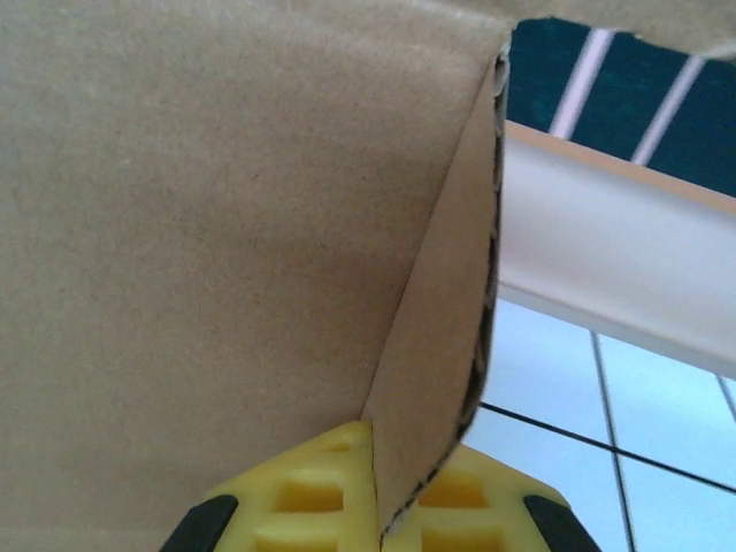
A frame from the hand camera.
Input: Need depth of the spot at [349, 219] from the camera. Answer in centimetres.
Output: 7.8
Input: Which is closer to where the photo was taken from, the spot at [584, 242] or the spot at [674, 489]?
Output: spot at [674, 489]
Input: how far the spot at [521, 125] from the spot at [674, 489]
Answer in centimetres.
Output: 23.8
